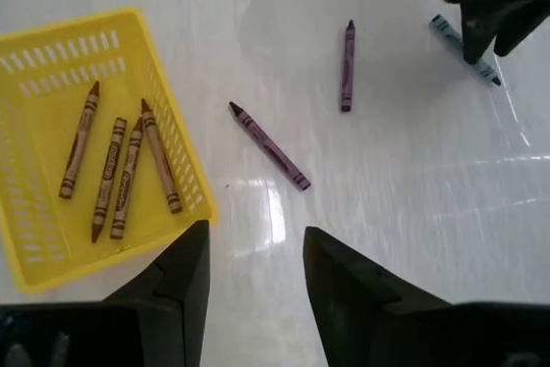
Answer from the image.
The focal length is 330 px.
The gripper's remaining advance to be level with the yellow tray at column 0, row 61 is 0.131 m.
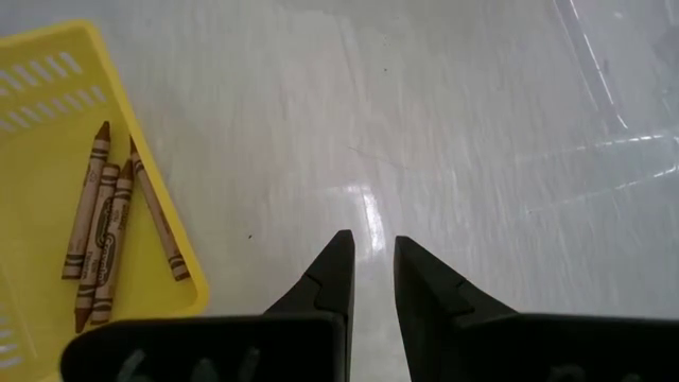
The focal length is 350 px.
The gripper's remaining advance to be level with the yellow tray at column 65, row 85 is 0.099 m.
